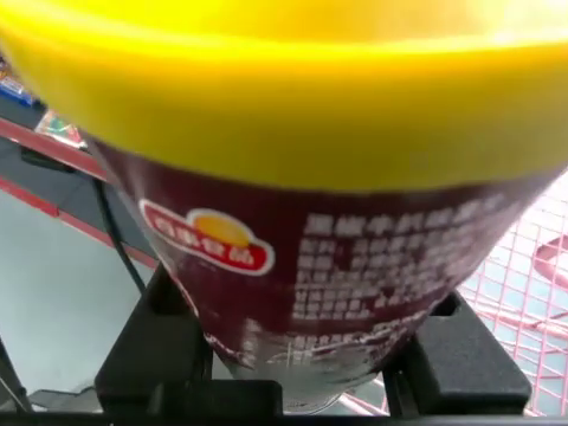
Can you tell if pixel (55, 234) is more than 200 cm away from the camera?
No
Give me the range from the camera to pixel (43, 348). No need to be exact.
108 cm
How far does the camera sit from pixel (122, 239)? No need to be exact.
108 cm
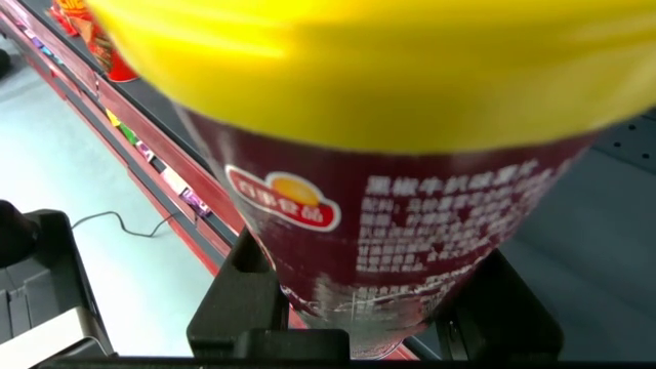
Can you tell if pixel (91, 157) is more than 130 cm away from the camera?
Yes
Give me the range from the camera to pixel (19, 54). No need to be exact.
238 cm
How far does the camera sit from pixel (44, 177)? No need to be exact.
170 cm
